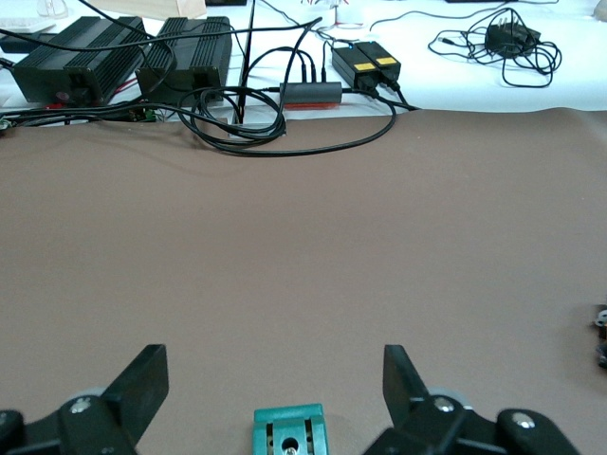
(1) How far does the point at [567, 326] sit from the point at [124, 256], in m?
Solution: 0.393m
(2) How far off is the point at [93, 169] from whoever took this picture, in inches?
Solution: 17.5in
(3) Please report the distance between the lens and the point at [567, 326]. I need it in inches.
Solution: 11.7in
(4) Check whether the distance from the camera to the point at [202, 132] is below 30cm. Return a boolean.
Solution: false
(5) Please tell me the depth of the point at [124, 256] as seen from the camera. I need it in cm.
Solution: 34.9cm
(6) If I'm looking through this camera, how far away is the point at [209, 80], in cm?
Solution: 53.4cm
